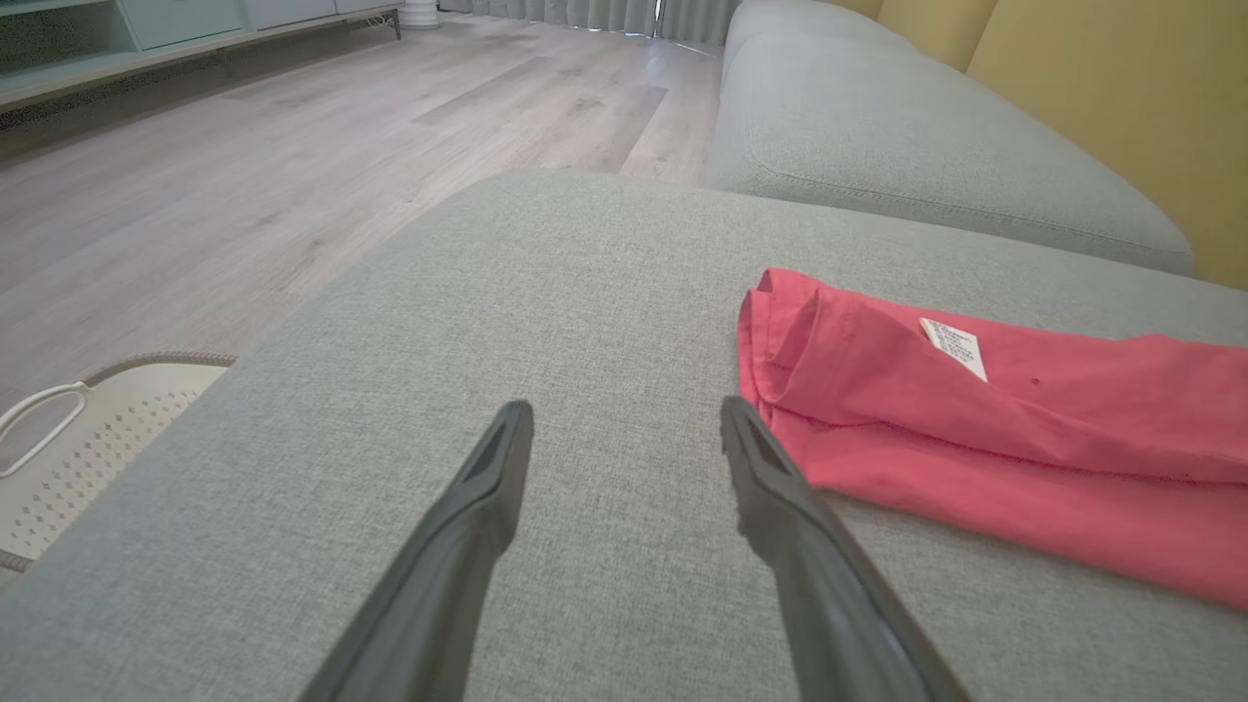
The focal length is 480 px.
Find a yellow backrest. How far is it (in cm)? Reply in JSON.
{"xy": [1124, 69], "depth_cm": 70.7}
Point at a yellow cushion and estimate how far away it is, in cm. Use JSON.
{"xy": [920, 25], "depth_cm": 158.3}
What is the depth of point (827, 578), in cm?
6.6
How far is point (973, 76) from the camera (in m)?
1.198
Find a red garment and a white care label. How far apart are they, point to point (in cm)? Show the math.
Red garment: at (1076, 456), depth ≈ 17.1 cm
White care label: at (963, 344), depth ≈ 19.9 cm
Gap in the image plane ≈ 5.0 cm
Depth gap = 19.9 − 17.1 = 2.8 cm
Total distance = √(gap in the image plane² + depth gap²) = √(5.0² + 2.8²) = 5.7 cm
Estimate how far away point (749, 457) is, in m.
0.087
